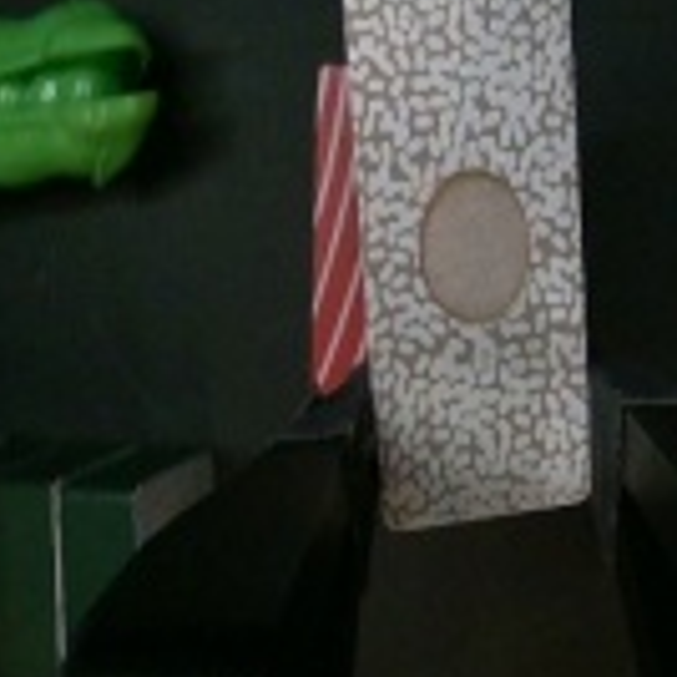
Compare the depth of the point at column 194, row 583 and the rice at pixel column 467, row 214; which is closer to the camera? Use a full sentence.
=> Between the point at column 194, row 583 and the rice at pixel column 467, row 214, the one that comes first in depth is the point at column 194, row 583.
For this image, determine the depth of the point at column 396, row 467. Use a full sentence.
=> The camera sees the point at column 396, row 467 at a depth of 13.0 centimetres.
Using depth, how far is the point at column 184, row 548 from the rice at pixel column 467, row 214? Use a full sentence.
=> The direct distance between the point at column 184, row 548 and the rice at pixel column 467, row 214 works out to 5.9 centimetres.
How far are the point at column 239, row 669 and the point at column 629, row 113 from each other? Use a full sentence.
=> A straight line from the point at column 239, row 669 to the point at column 629, row 113 would be 15.5 centimetres long.
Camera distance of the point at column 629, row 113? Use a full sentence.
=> From the lens, the point at column 629, row 113 is about 18.9 centimetres away.
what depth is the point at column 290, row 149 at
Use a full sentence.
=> Relative to the camera, the point at column 290, row 149 sits at a depth of 21.3 centimetres.
